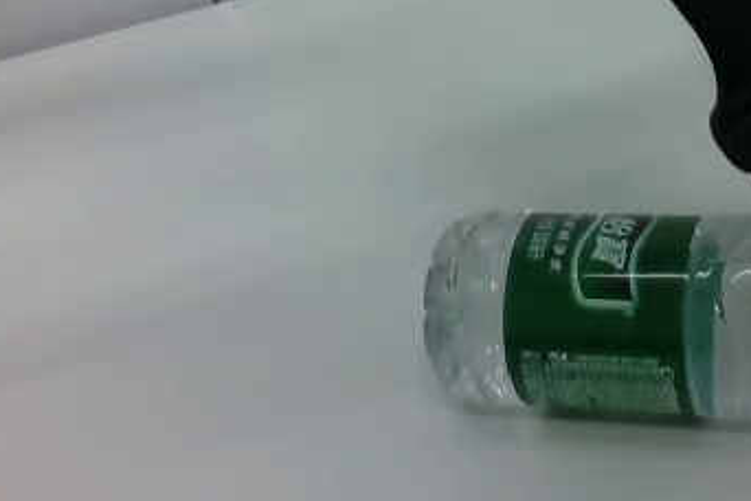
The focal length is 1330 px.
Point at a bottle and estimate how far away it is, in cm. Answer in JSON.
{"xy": [662, 319], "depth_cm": 37.1}
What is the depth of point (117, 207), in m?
0.600
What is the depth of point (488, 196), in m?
0.559
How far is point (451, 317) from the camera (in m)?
0.395
